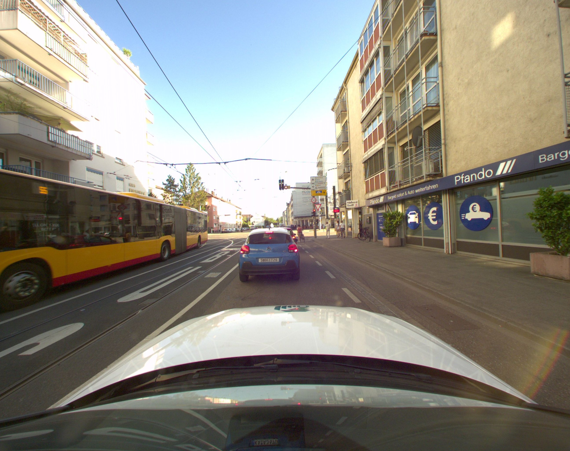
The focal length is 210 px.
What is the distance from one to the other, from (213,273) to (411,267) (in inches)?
245

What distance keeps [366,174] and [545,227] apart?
34.4 ft

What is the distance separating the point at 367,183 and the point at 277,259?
11.0 m

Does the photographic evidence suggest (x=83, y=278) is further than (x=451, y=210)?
No

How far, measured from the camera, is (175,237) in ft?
37.9

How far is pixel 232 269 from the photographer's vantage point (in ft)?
25.2

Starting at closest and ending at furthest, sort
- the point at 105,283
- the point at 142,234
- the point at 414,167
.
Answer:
the point at 105,283 < the point at 414,167 < the point at 142,234

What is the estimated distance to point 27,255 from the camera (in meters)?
4.45

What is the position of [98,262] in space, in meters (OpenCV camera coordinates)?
(-5.62, 1.11, 6.30)

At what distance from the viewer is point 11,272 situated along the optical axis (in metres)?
4.17

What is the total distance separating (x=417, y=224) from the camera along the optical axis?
406 inches

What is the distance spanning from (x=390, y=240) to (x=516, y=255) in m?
5.33

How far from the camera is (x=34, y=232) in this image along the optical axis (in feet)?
16.5

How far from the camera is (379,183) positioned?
12.6 metres

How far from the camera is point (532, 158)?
16.7 ft

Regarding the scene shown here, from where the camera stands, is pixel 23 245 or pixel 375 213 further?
pixel 375 213

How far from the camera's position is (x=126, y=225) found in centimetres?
991

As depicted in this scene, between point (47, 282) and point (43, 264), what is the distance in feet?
1.40

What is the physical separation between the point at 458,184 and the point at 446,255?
2494 mm

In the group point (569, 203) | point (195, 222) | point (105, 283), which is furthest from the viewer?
point (195, 222)

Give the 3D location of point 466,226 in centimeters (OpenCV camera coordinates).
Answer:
(631, 8, 757)

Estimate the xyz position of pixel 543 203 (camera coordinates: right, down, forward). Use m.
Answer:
(5.36, -0.43, 4.49)

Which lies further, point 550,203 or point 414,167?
point 414,167
